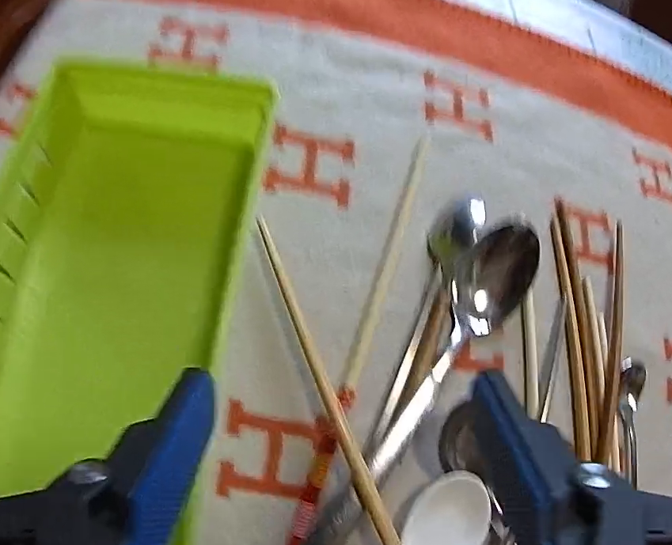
Less than 10 in between the lens and the point at [504, 73]? (yes/no) Answer: No
Find the distance between the point at [93, 488] and the point at [579, 93]. Roughly is fine. Answer: 15 in
Depth to the point at [139, 134], please. Roughly is fine. Answer: 9 in
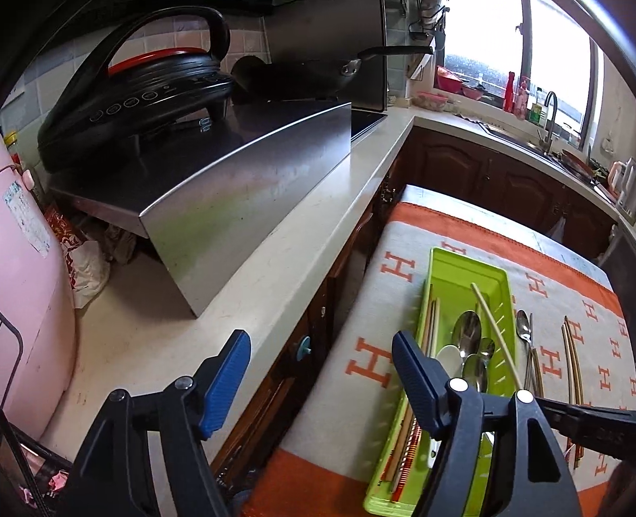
Less than 3 in between the lens and the point at [273, 335]? (yes/no) Answer: No
Find the distance between the point at [267, 178] and the point at [174, 101]. Roughly is fine. Answer: 5 in
Depth to the point at [282, 61], please. Roughly is fine. Answer: 16 in
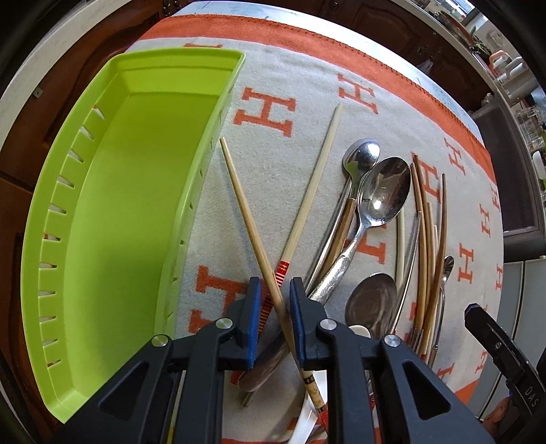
Less than 11 in between the lens and the point at [233, 287]? (yes/no) Answer: Yes
Find the distance between the point at [275, 248] and the point at [417, 232]. Roughly is fine. Answer: 5 in
Depth to the point at [417, 340], please. Roughly is fine. Answer: 5 in
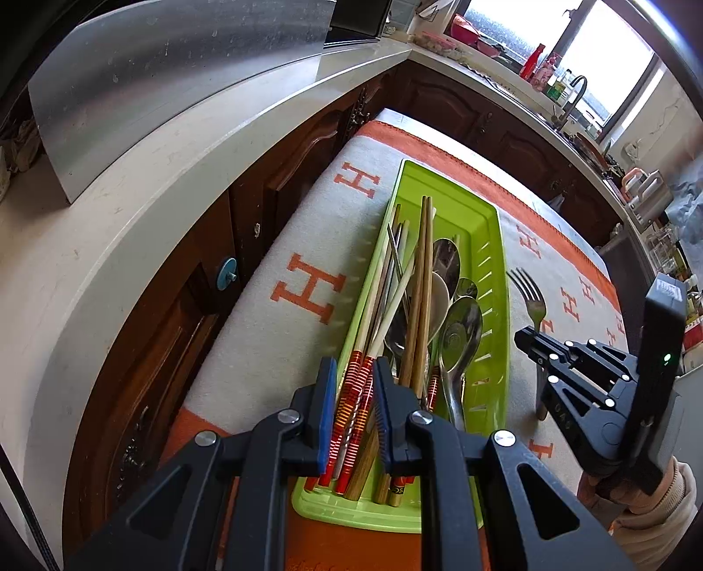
Less than 1.8 in between the lens and the point at [128, 283]? (yes/no) Answer: No
Find the distance between the point at [389, 281] and the point at [290, 192]. Roughly is fine. Answer: 9 in
Depth to the point at [290, 192], please. Roughly is fine. Answer: 14 in
